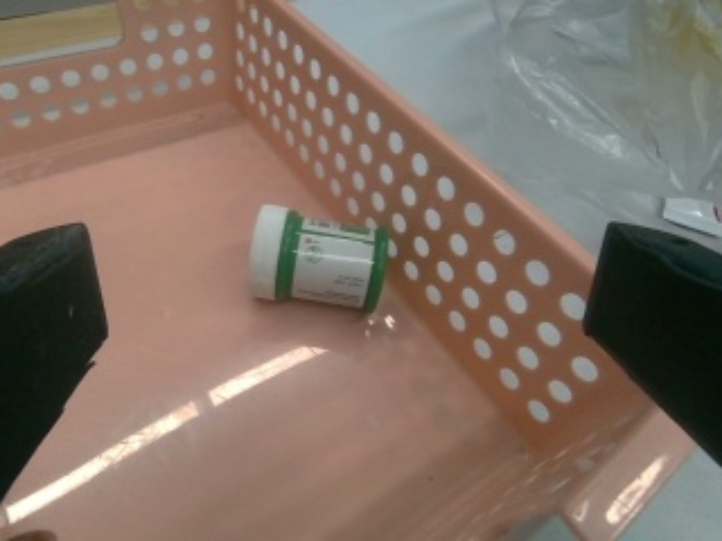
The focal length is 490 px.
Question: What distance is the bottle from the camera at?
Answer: 7.8 in

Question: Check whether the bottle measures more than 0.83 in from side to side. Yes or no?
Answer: Yes

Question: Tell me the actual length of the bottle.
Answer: 2.2 in

